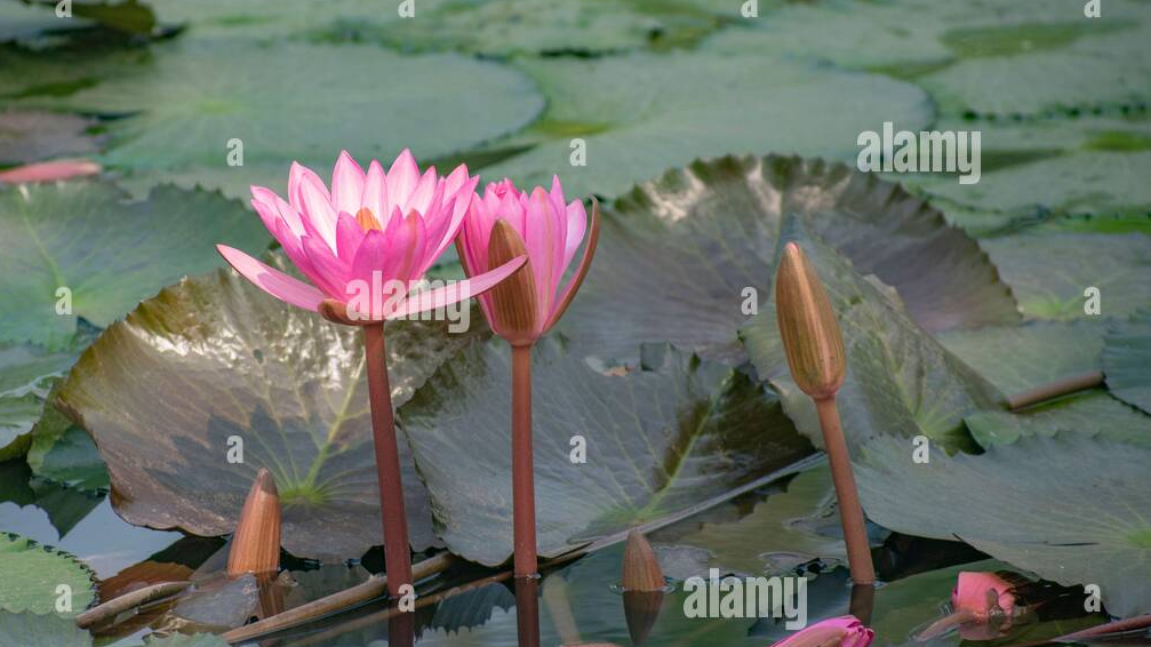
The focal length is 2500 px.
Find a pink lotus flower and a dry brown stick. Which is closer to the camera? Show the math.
Pink lotus flower: pixel (367, 238), depth ≈ 117.5 cm
Dry brown stick: pixel (132, 601), depth ≈ 131.3 cm
Depths: 117.5 < 131.3
Closer to the camera: pink lotus flower
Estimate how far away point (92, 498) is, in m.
1.458
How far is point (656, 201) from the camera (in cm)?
163.6
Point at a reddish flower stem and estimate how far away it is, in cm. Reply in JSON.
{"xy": [386, 462], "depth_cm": 125.9}
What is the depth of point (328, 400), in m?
1.447
